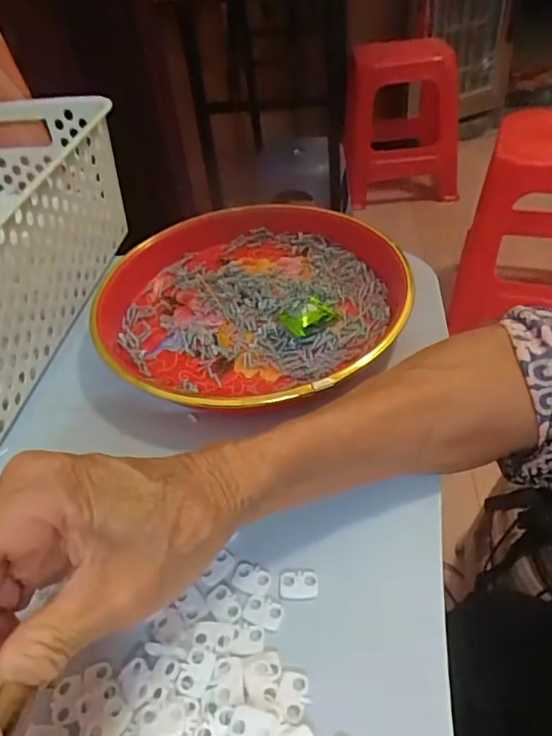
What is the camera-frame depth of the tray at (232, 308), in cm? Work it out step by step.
Edges: (92, 306), (412, 306)
Real span across the line of sight ≈ 23.0 cm
Span in pixels = 412 - 92 = 320 px
Focal length ≈ 550 px
Depth = focal length * real span / span in pixels = 550 * 23.0 / 320 = 39.5 cm
